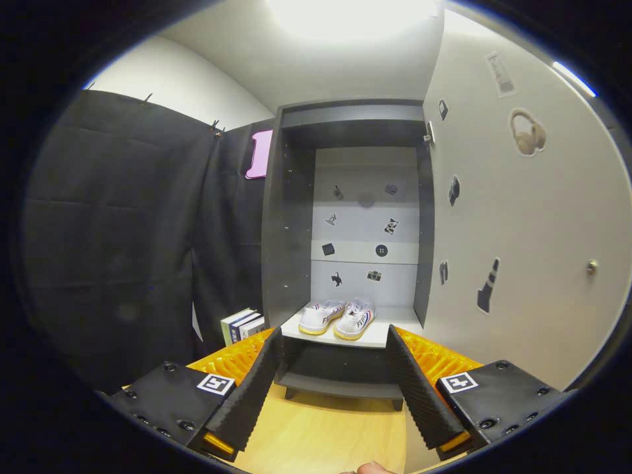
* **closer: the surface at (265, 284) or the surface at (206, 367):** The surface at (206, 367).
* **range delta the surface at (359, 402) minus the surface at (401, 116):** 7.8 cm.
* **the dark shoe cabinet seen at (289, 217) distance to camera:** 55.3 cm.
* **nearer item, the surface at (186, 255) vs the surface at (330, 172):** The surface at (330, 172).
